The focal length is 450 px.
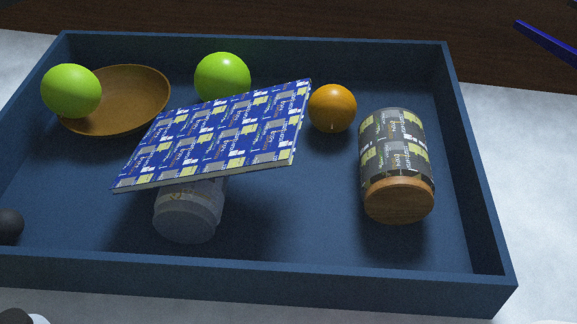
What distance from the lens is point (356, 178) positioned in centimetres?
58.8

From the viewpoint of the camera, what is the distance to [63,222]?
545 mm

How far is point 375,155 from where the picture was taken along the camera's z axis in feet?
1.688

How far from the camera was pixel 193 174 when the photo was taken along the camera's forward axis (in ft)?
1.479

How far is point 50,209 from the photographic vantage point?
1.832 ft

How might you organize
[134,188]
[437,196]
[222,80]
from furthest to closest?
[222,80], [437,196], [134,188]

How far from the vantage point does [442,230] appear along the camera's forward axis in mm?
531

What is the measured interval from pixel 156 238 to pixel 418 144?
0.329 meters

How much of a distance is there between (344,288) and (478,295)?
0.126 meters

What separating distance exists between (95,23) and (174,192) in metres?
0.691

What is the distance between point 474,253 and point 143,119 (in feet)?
1.589

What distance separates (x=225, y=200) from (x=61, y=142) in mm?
267

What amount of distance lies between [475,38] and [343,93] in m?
0.384

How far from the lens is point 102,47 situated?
2.348ft

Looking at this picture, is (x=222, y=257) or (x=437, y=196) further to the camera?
(x=437, y=196)

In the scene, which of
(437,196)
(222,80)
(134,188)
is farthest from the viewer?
(222,80)

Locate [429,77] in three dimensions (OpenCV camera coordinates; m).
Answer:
(0.226, -0.135, 0.714)

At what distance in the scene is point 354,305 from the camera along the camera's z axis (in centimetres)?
46.0

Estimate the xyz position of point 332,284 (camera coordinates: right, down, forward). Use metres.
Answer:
(0.042, 0.119, 0.431)

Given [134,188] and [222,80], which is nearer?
[134,188]

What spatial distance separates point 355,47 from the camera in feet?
2.240

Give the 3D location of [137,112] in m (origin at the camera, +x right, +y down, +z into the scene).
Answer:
(-0.229, -0.076, 0.675)
